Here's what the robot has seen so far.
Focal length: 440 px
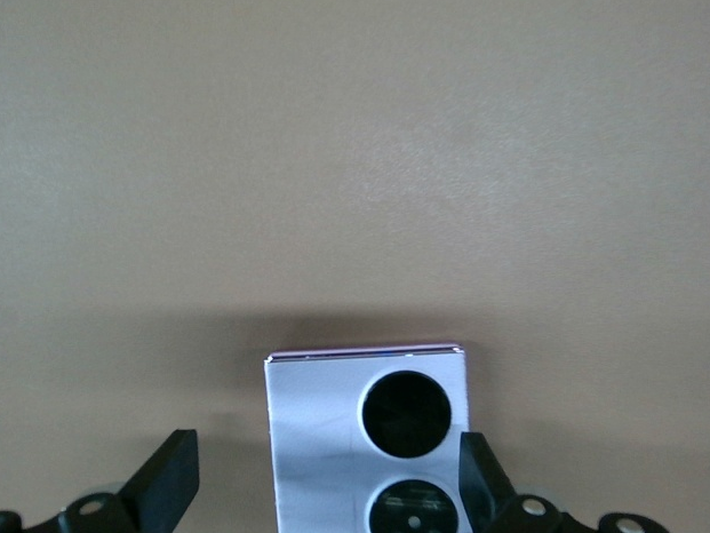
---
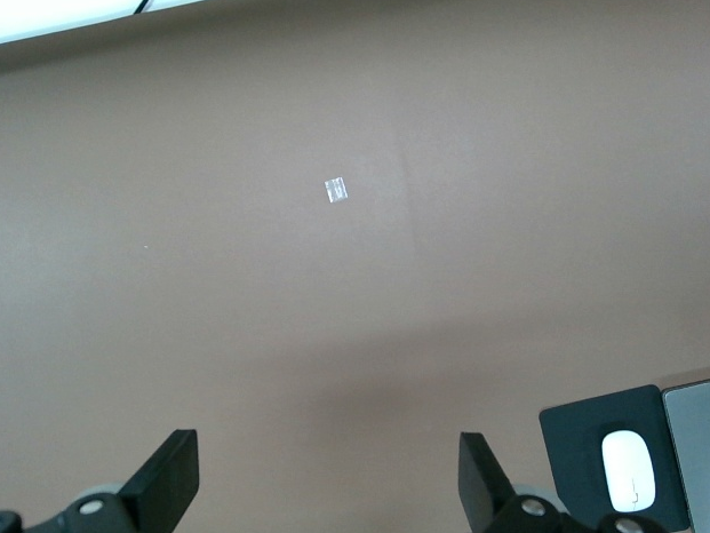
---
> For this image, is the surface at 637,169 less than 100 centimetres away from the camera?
Yes
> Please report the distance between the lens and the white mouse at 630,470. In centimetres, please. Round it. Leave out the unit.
58
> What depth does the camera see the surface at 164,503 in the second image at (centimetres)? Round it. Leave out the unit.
12
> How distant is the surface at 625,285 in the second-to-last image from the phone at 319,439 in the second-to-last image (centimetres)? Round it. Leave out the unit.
13
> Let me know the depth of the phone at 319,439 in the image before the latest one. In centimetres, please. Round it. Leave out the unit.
16
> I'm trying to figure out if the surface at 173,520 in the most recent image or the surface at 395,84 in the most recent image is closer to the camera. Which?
surface at 173,520 in the most recent image
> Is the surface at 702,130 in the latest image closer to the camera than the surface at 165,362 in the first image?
No
